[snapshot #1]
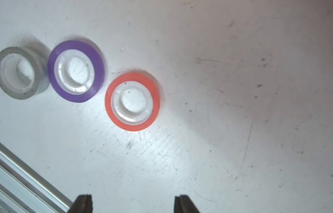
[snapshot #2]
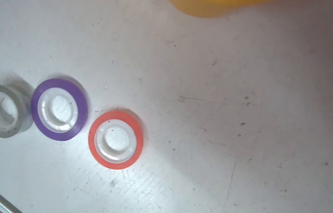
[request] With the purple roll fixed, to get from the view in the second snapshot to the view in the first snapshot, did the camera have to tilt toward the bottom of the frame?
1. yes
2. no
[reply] 1
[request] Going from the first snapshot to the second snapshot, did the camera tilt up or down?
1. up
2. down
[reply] 1
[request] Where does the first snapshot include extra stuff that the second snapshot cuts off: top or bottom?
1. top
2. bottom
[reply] 2
